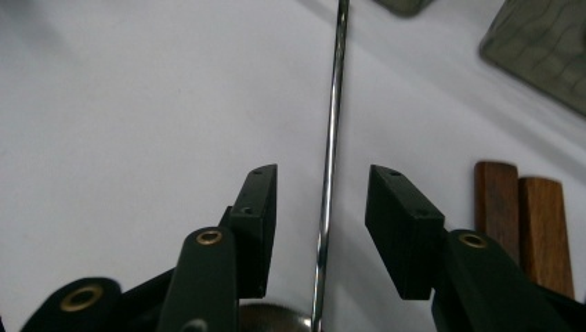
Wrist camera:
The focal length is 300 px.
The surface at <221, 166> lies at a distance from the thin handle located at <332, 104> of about 6.6 centimetres.
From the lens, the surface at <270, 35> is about 18.5 centimetres away.
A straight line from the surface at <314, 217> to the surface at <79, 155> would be 13.4 centimetres long.
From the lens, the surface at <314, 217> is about 13.5 centimetres away.
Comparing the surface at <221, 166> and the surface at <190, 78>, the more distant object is the surface at <190, 78>.
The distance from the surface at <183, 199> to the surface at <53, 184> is 7.6 centimetres.
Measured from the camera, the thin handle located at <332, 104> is 15.8 centimetres away.
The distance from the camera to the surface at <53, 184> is 15.9 centimetres.
